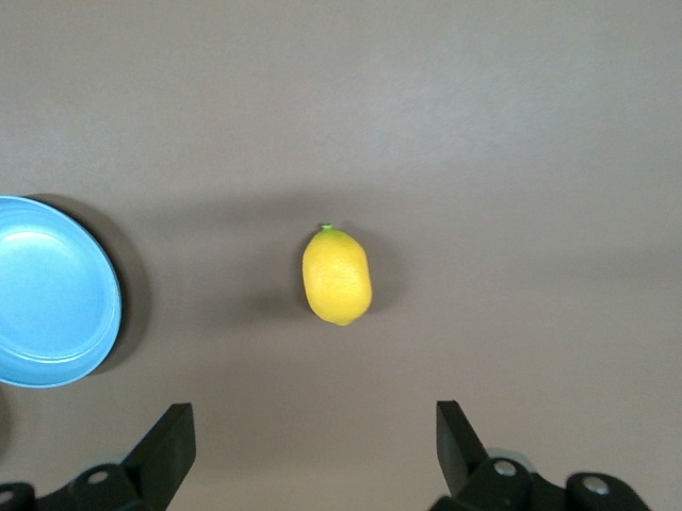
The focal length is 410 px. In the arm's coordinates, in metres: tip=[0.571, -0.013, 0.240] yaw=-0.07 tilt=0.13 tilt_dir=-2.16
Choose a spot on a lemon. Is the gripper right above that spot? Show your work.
Lemon: at (337, 282)
Spot straight below the gripper: (342, 278)
Gap right in the image ≈ -0.005 m
Gap up in the image ≈ -0.003 m
Image right, in the arm's axes = (cos(yaw), sin(yaw)) = (cos(-0.07), sin(-0.07)) = (0.998, -0.070)
Image up, in the arm's axes = (-sin(yaw), cos(yaw)) = (0.070, 0.998)
Move = gap right × image right + gap up × image up = -0.005 × (0.998, -0.070) + (-0.003) × (0.070, 0.998) = (-0.005, -0.003) m
Target = tip + move = (0.571, -0.013) + (-0.005, -0.003) = (0.566, -0.016) m
Distance to move = √((-0.005)² + (-0.003)²) = 0.006 m
Lined up (within 0.02 m)? 0.006 < 0.02, so yes
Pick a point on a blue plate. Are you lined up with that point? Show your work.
Blue plate: at (60, 292)
Spot straight below the gripper: (342, 278)
Gap right in the image ≈ -0.290 m
Gap up in the image ≈ -0.030 m
Image right, in the arm's axes = (cos(yaw), sin(yaw)) = (cos(-0.07), sin(-0.07)) = (0.998, -0.070)
Image up, in the arm's axes = (-sin(yaw), cos(yaw)) = (0.070, 0.998)
Move = gap right × image right + gap up × image up = -0.290 × (0.998, -0.070) + (-0.030) × (0.070, 0.998) = (-0.292, -0.010) m
Target = tip + move = (0.571, -0.013) + (-0.292, -0.010) = (0.279, -0.023) m
Distance to move = √((-0.292)² + (-0.010)²) = 0.292 m
Lined up (within 0.02 m)? 0.292 ≥ 0.02, so no
